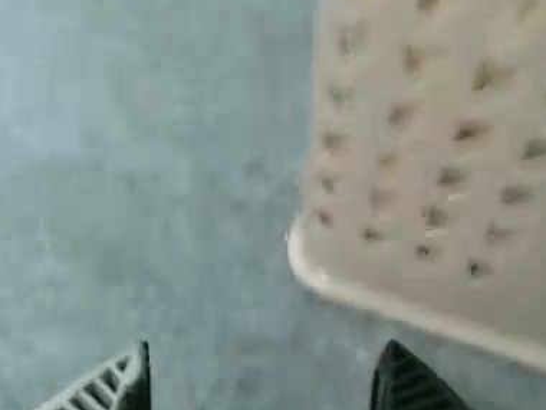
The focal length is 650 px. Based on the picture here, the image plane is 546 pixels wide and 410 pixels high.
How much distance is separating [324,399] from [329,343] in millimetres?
17

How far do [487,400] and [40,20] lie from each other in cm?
22.4

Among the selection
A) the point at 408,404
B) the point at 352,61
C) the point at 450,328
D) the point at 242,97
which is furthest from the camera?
the point at 242,97

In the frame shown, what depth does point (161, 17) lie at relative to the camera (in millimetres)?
274

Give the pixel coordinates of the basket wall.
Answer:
(506, 111)

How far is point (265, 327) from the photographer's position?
0.191 meters

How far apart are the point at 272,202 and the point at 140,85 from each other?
0.075 m

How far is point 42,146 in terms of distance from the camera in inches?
9.08

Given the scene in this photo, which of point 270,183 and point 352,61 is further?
point 270,183

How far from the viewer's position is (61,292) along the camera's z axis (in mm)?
196

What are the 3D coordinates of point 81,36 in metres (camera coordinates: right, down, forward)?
(-0.079, -0.069, 0.267)

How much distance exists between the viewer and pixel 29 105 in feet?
0.796

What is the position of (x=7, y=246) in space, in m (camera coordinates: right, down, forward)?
(-0.086, 0.013, 0.205)

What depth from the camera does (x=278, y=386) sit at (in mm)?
181

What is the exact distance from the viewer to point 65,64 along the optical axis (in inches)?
10.09

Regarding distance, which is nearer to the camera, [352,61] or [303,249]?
[352,61]

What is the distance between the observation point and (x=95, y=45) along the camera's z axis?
263mm
